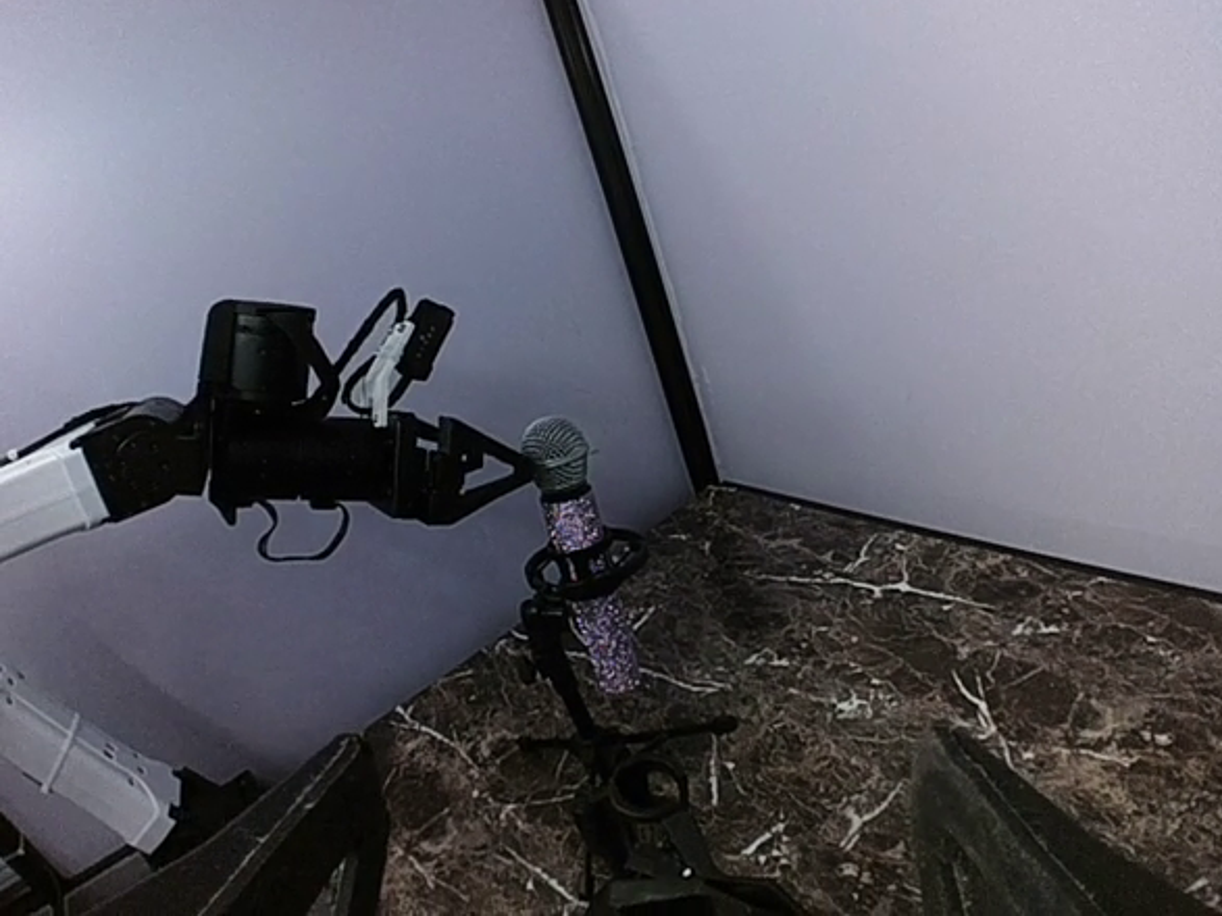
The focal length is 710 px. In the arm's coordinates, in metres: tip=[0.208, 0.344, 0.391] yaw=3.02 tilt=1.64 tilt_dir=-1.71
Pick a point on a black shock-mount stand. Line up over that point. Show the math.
Black shock-mount stand: pixel (631, 810)
Where the gripper would land: below the picture
Error right in the picture ≈ -0.060 m
Error up in the picture ≈ 0.149 m
Picture right, in the arm's axes = (cos(yaw), sin(yaw)) = (cos(3.02), sin(3.02)) = (-0.993, 0.121)
Picture up, in the arm's axes = (-sin(yaw), cos(yaw)) = (-0.121, -0.993)
Move = error right × picture right + error up × picture up = -0.060 × (-0.993, 0.121) + 0.149 × (-0.121, -0.993) = (0.042, -0.155) m
Target = tip + move = (0.208, 0.344) + (0.042, -0.155) = (0.250, 0.189) m
Distance to move = √(0.042² + (-0.155)²) = 0.161 m
Lined up before the move (within 0.02 m)? 0.161 ≥ 0.02, so no
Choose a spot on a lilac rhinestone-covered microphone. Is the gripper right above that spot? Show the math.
Lilac rhinestone-covered microphone: pixel (552, 442)
Where the gripper would land: below the picture
Error right in the picture ≈ -0.097 m
Error up in the picture ≈ 0.396 m
Picture right, in the arm's axes = (cos(yaw), sin(yaw)) = (cos(3.02), sin(3.02)) = (-0.993, 0.121)
Picture up, in the arm's axes = (-sin(yaw), cos(yaw)) = (-0.121, -0.993)
Move = error right × picture right + error up × picture up = -0.097 × (-0.993, 0.121) + 0.396 × (-0.121, -0.993) = (0.048, -0.405) m
Target = tip + move = (0.208, 0.344) + (0.048, -0.405) = (0.256, -0.061) m
Distance to move = √(0.048² + (-0.405)²) = 0.408 m
Lined up (within 0.02 m)? 0.408 ≥ 0.02, so no
